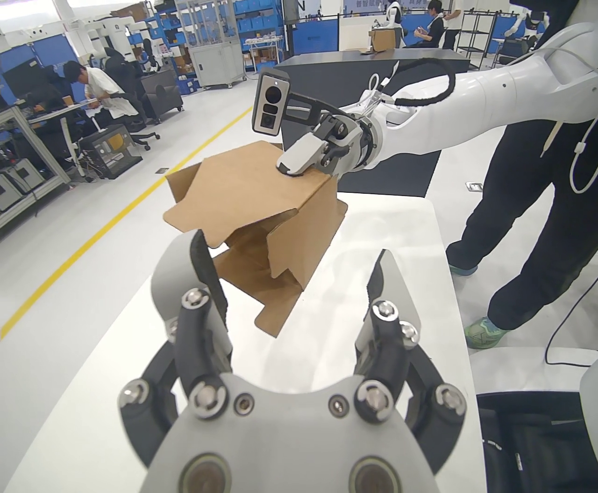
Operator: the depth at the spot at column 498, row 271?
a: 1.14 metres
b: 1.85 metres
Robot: a
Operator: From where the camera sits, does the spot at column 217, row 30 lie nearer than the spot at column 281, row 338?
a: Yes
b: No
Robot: b
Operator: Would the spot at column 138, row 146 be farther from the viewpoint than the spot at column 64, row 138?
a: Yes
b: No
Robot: a
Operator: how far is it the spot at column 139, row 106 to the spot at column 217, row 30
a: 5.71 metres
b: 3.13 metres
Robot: b
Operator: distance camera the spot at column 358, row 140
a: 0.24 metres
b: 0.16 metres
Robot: a
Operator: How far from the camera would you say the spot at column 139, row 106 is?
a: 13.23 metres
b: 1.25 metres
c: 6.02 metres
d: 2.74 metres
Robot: d
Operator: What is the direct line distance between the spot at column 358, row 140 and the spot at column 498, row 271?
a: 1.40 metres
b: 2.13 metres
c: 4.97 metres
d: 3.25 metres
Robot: a
